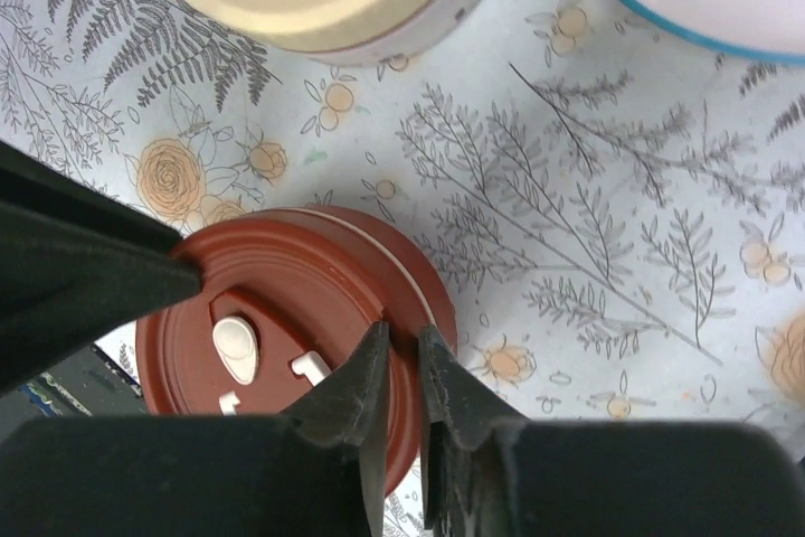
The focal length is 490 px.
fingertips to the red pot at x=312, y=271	3.5 cm.
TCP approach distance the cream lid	5.8 cm.
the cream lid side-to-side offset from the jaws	Left: 2.9 cm.
